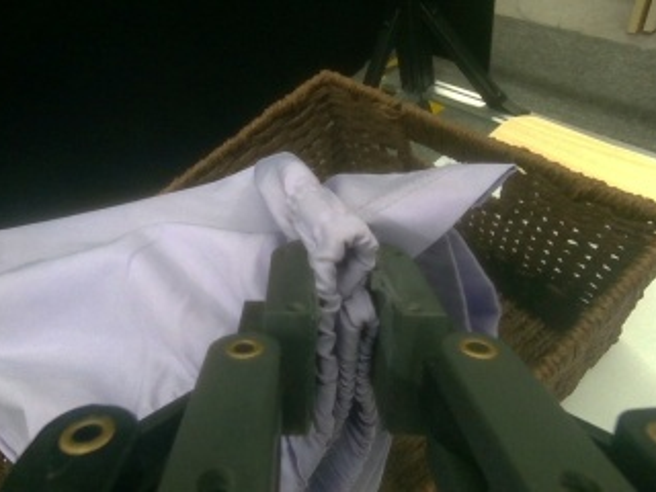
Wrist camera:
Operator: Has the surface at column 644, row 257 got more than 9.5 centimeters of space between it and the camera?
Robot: yes
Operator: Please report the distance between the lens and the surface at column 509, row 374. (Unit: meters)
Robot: 0.068 meters, roughly.
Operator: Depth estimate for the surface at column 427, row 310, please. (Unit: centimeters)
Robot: Its depth is about 8.1 centimeters.
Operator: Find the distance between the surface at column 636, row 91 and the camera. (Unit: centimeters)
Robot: Around 131.8 centimeters.
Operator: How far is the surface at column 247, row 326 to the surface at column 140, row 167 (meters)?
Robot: That's roughly 0.977 meters.
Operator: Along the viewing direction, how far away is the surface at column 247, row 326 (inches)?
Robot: Looks like 3.3 inches.
